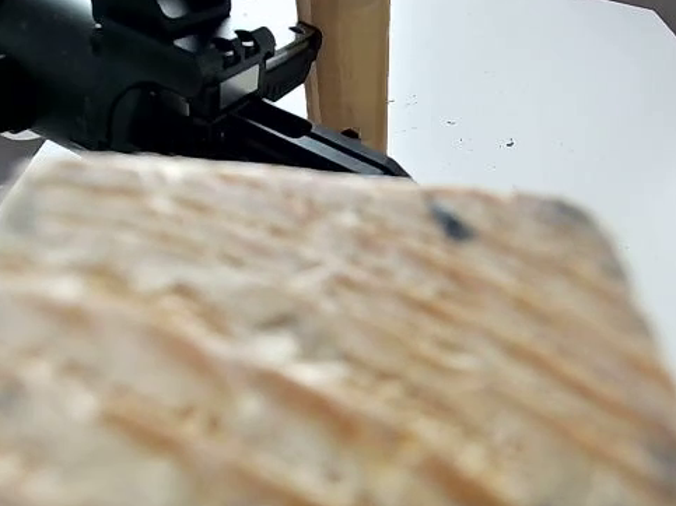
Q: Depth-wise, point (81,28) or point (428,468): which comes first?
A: point (428,468)
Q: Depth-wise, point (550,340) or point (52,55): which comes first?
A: point (550,340)
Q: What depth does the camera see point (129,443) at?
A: 6.4cm
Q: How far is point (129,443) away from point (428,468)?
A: 4.4cm
